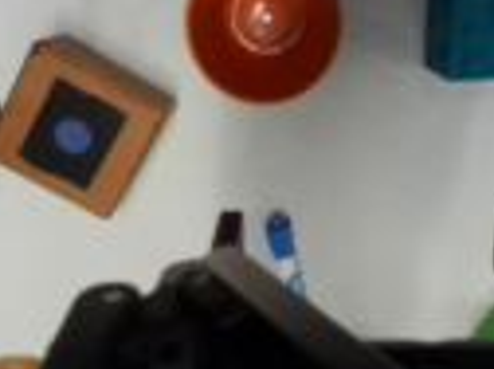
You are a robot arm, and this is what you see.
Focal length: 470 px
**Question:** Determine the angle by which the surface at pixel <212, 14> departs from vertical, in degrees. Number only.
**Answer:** 8

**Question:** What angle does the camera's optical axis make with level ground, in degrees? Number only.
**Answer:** 69

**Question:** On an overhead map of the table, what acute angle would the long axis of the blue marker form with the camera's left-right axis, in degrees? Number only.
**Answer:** 76

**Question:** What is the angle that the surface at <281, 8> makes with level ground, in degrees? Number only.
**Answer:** 1

